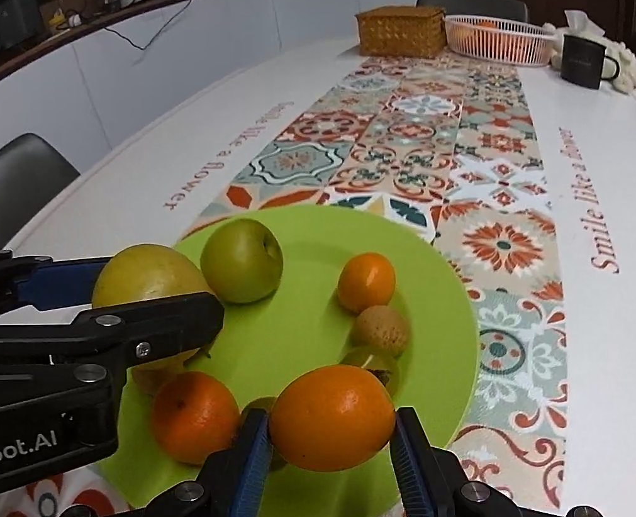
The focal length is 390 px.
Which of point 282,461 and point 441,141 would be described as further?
point 441,141

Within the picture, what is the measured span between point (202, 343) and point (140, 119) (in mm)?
1220

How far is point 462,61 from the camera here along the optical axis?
657 millimetres

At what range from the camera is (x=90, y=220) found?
37.3 centimetres

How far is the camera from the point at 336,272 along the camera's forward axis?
9.43 inches

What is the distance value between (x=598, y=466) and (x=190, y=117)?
0.64 m

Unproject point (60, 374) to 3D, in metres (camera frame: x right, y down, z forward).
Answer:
(-0.051, 0.021, 0.062)

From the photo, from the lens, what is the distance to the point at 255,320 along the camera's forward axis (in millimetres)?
222

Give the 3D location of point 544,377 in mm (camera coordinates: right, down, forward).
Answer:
(119, 58, 171)

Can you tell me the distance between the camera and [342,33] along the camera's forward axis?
1.65 meters

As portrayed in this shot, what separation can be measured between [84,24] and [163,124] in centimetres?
67.9

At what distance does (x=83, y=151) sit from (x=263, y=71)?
1.958 ft

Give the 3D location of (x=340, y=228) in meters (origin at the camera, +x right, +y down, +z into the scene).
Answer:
(0.015, -0.020, 0.255)

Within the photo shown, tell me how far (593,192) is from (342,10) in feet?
5.60

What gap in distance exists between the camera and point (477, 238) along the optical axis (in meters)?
0.26

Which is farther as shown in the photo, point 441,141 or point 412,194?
point 441,141

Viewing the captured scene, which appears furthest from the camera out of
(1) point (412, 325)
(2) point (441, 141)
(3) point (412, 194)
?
(2) point (441, 141)

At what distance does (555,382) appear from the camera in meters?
0.17

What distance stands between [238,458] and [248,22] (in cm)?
181.6

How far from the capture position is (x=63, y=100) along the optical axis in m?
0.84

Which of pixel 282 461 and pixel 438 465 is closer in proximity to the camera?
pixel 438 465

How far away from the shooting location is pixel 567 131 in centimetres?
39.1

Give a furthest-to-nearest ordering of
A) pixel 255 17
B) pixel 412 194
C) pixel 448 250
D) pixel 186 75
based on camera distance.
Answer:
pixel 255 17
pixel 186 75
pixel 412 194
pixel 448 250
